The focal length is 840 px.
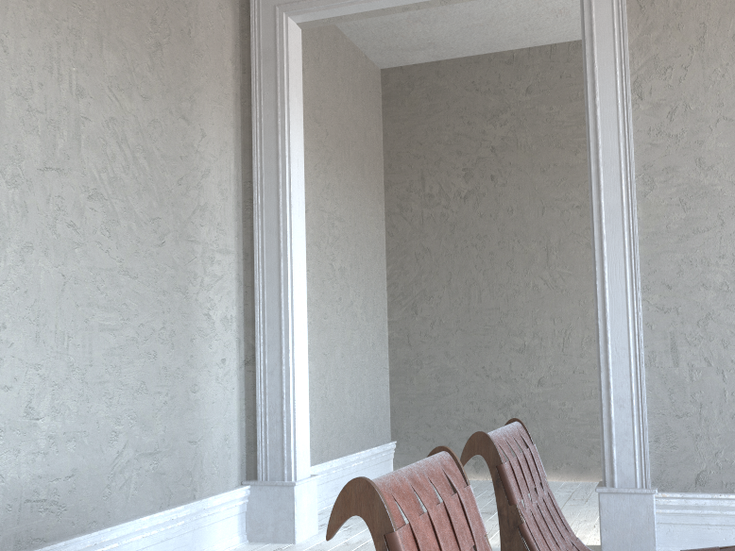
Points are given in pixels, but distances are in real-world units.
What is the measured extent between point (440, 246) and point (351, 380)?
4.52ft

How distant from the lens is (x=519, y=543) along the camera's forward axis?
2029mm

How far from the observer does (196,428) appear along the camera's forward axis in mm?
3944

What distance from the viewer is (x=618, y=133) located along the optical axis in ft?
12.6

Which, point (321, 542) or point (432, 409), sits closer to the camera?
point (321, 542)

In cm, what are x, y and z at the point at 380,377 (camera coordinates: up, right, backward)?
(-79, 10, -642)

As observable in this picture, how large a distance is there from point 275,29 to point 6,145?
195 cm

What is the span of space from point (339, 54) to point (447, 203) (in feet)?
4.65

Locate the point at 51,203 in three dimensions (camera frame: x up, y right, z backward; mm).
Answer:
(266, -1166, -3133)

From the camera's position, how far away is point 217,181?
429 centimetres

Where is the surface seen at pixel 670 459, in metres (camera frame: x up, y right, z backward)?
(-0.82, 1.35, -3.66)

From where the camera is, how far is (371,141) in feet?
21.6

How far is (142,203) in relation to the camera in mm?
3665

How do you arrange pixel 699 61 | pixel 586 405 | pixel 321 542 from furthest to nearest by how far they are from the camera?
pixel 586 405 → pixel 321 542 → pixel 699 61

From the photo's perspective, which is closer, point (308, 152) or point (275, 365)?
point (275, 365)

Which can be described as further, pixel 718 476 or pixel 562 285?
pixel 562 285

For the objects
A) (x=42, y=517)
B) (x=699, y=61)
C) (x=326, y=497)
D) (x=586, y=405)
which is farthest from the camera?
(x=586, y=405)

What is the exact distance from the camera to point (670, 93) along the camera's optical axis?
3.81 m

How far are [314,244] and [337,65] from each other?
4.68 feet

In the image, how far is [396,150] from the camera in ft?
22.2

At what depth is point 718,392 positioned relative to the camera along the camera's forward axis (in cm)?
362

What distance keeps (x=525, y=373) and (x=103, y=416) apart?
12.1 ft

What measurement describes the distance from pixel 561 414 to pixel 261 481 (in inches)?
107
